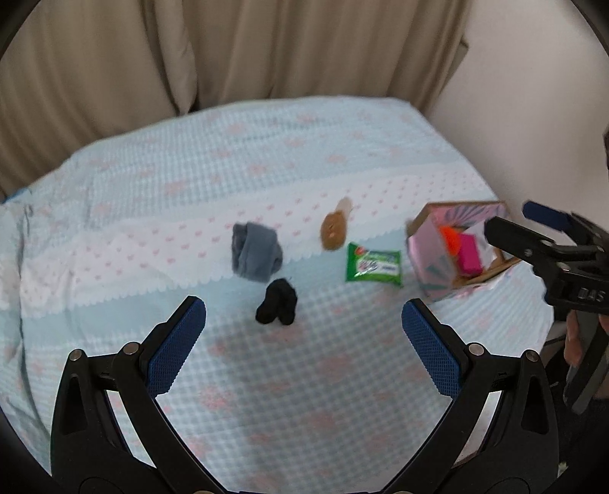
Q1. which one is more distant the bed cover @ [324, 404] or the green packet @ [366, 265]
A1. The green packet.

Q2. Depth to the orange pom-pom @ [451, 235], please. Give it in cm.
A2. 42.8 cm.

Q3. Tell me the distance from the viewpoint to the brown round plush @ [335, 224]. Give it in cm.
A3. 43.6 cm.

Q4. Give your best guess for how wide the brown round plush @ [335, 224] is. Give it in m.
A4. 0.048 m.

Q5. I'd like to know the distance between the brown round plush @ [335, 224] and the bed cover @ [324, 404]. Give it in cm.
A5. 31.9 cm.

